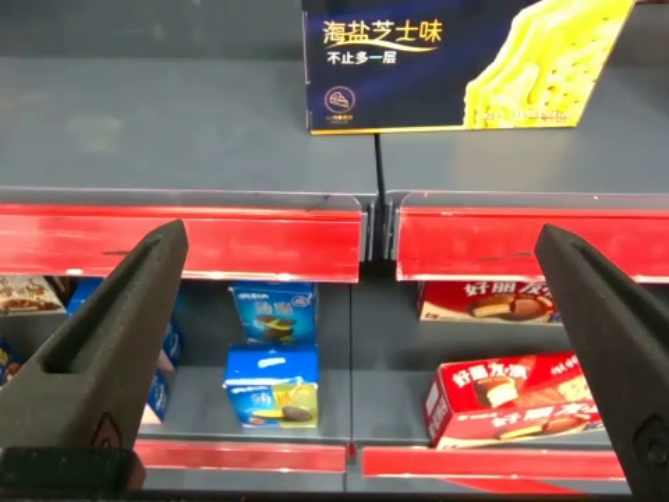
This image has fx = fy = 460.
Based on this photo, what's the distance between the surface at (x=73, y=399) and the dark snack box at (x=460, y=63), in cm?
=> 22.7 centimetres
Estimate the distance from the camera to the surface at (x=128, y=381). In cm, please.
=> 8.7 centimetres
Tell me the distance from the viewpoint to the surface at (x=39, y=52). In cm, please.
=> 33.2 centimetres
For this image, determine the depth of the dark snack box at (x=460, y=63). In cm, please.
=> 23.2 centimetres
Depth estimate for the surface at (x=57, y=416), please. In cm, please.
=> 6.8 centimetres
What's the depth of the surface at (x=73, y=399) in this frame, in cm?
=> 7.1 centimetres
